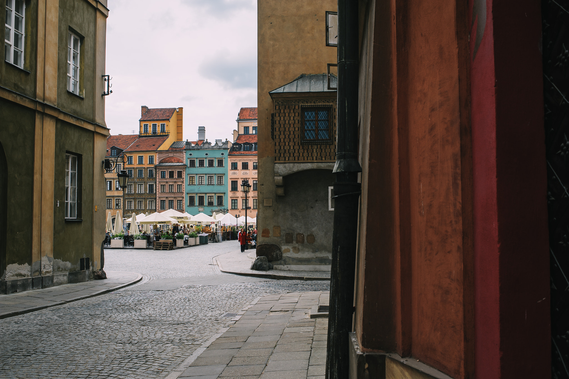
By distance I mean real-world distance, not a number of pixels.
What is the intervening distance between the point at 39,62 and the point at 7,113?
1.97 m

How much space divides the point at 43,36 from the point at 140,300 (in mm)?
7669

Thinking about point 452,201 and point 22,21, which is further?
point 22,21

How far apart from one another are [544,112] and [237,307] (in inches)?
340

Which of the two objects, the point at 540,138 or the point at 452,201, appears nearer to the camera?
the point at 540,138

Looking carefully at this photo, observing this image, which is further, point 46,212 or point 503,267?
point 46,212

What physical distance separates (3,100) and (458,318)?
39.0ft

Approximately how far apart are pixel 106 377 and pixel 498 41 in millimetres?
5036

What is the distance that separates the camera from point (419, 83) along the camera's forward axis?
3406 millimetres

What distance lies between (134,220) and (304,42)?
2582cm

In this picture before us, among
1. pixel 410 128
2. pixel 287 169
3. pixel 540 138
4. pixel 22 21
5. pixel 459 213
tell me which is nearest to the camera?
pixel 540 138

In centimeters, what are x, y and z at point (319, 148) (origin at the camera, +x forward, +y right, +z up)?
(1778, 131, 153)

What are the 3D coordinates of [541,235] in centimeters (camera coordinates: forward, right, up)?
(229, 124, -22)

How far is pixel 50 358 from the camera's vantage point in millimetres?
6023

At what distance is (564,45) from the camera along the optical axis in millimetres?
2207

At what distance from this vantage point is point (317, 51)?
19016 millimetres

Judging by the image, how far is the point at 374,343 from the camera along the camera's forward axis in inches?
143

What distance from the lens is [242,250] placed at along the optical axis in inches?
1177

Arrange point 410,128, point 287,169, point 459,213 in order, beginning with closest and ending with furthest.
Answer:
1. point 459,213
2. point 410,128
3. point 287,169

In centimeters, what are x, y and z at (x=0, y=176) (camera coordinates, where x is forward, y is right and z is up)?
(1152, -686, 32)

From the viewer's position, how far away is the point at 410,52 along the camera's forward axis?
3.60 m

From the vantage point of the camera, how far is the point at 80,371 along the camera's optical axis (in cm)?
543

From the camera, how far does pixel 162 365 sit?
5703 mm
